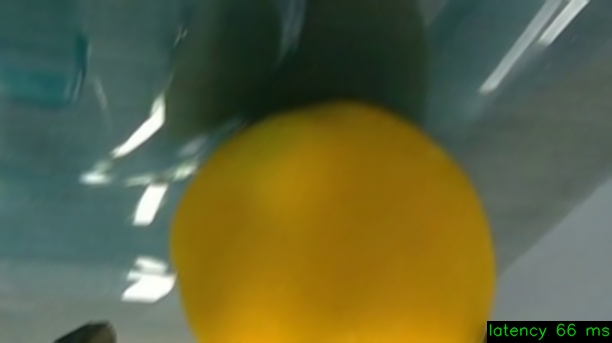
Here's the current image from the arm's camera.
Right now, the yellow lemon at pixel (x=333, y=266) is 3 cm from the gripper tips.
